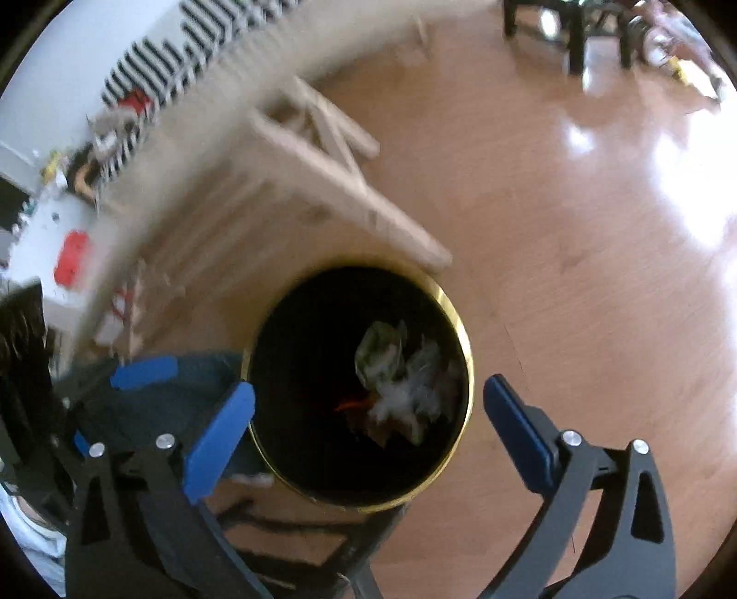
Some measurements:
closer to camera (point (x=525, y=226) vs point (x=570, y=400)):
Point (x=570, y=400).
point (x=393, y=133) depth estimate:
66 cm.
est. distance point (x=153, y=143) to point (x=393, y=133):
58 cm.
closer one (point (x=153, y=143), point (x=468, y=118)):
Point (x=153, y=143).
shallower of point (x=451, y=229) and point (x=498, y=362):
Point (x=498, y=362).
